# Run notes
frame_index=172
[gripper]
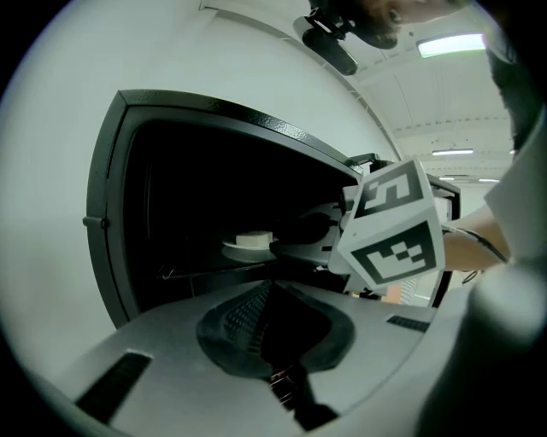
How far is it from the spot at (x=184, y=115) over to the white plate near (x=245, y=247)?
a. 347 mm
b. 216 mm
b. 216 mm

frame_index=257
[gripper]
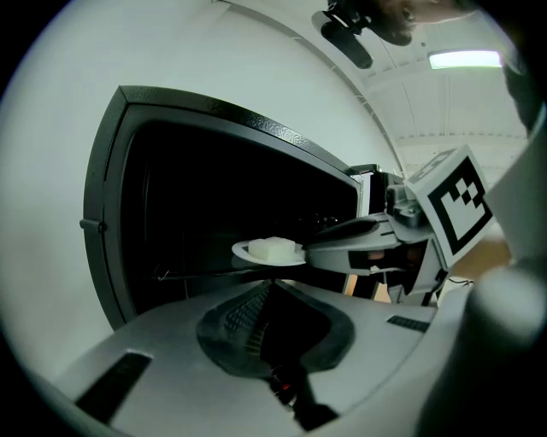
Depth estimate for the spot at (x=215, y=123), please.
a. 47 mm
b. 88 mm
b. 88 mm

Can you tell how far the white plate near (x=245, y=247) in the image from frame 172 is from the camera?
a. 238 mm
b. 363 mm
a. 238 mm

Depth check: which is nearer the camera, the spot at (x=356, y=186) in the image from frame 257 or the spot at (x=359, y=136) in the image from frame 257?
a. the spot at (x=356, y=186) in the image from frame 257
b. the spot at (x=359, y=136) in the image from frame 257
a. the spot at (x=356, y=186) in the image from frame 257

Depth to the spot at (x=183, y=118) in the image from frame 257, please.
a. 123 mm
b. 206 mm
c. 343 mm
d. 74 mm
d. 74 mm

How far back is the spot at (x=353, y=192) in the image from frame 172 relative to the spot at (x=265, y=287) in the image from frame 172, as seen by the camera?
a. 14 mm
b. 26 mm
b. 26 mm

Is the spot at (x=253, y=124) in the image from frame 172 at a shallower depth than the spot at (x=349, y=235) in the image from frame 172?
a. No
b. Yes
a. No

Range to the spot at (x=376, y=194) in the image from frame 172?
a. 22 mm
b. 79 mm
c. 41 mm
b. 79 mm

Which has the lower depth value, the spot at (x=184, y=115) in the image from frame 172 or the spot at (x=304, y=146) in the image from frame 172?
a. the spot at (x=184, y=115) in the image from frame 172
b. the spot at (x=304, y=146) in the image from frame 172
a. the spot at (x=184, y=115) in the image from frame 172

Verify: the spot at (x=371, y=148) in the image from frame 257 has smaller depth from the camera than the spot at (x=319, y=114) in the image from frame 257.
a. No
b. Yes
a. No

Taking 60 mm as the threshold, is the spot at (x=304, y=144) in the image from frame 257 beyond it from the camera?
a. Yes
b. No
a. Yes

